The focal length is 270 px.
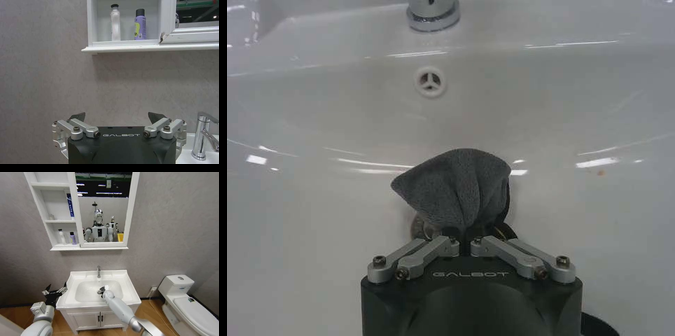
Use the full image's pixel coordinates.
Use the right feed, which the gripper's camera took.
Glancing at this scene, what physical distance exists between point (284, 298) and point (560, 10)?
0.355m

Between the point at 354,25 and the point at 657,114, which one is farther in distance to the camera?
the point at 354,25

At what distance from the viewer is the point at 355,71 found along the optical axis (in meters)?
0.229

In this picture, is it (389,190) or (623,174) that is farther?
(389,190)

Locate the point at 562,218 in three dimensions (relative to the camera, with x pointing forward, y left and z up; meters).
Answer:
(0.231, -0.099, -0.041)

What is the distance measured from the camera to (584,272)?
210 millimetres

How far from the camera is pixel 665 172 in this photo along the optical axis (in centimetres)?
21.8

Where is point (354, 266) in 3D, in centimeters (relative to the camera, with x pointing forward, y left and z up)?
(25.6, 8.8, -9.1)

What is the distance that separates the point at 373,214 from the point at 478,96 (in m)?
0.151

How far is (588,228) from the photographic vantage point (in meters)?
0.222

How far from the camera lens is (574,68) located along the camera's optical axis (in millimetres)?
207

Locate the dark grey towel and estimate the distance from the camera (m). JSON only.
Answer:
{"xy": [454, 185], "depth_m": 0.181}

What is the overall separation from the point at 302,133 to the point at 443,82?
0.148 meters

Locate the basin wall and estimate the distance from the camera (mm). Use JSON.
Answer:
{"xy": [333, 106], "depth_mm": 246}

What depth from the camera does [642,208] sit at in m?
0.214

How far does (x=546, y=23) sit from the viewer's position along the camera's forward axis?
22.0cm

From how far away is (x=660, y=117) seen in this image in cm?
21.4

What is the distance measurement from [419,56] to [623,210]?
0.678 feet
